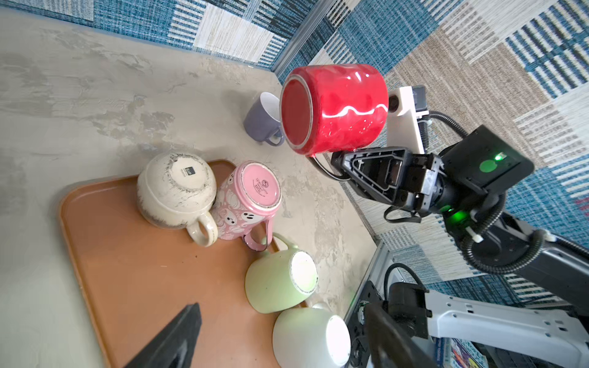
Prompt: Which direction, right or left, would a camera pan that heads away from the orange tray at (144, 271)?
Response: right

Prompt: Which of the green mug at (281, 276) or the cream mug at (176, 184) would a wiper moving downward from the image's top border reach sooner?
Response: the cream mug

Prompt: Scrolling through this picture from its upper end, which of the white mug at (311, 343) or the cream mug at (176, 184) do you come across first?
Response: the cream mug

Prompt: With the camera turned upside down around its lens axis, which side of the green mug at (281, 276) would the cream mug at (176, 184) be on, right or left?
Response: right

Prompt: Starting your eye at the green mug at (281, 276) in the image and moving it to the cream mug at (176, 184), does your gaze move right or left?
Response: left

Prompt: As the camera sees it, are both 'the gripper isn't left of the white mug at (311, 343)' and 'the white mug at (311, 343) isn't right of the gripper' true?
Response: no

